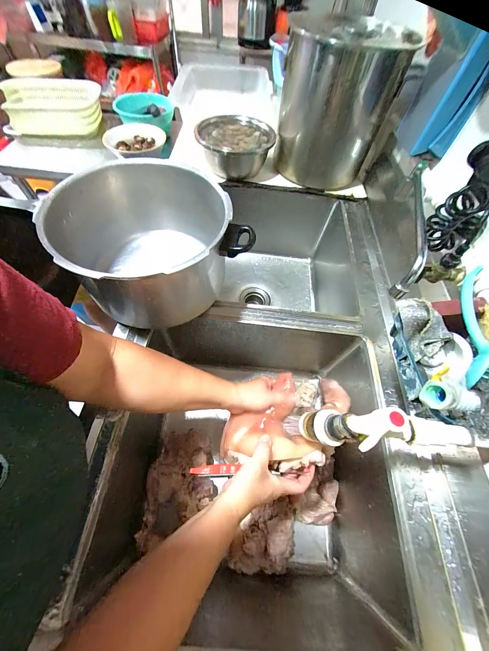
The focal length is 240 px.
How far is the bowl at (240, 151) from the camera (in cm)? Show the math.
Edges: (194, 137), (276, 137)
Actual span ≈ 25.7 cm
Span in pixels = 276 − 194 = 82 px
Distance = focal length × actual span / span in pixels = 240 × 25.7 / 82 = 75.2 cm
